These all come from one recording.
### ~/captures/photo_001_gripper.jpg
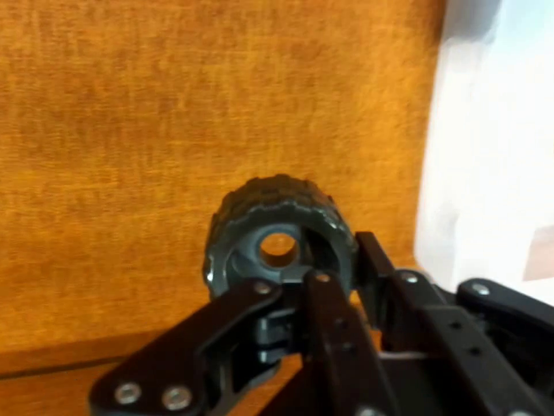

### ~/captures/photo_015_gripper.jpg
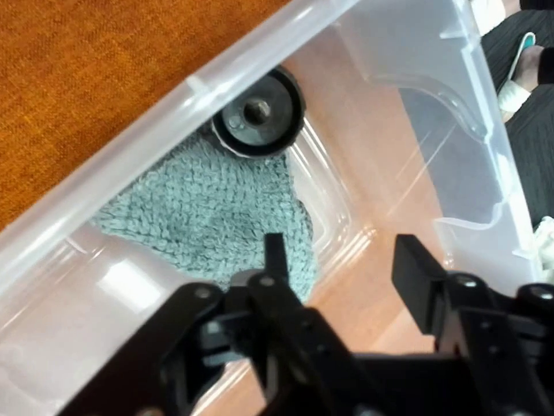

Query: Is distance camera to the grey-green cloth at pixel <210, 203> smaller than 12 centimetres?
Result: no
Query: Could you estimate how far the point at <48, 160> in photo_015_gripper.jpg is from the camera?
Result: about 25.0 centimetres
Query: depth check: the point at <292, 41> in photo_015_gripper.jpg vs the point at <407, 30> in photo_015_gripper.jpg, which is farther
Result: the point at <407, 30> in photo_015_gripper.jpg
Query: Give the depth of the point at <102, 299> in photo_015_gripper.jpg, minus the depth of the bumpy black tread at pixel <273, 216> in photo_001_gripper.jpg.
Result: 13.9 centimetres
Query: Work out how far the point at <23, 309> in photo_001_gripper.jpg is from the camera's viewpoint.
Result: about 31.4 centimetres
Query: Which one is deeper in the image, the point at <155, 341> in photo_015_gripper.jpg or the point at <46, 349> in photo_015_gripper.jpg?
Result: the point at <46, 349> in photo_015_gripper.jpg
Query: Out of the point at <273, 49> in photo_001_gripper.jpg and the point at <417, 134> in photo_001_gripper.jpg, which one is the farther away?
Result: the point at <417, 134> in photo_001_gripper.jpg
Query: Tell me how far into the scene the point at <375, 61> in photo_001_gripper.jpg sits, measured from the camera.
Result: about 32.1 centimetres
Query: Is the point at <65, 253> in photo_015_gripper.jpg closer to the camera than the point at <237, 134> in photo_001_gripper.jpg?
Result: yes
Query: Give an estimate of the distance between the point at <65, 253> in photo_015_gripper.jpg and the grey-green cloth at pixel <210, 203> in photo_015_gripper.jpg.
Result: about 10.5 centimetres
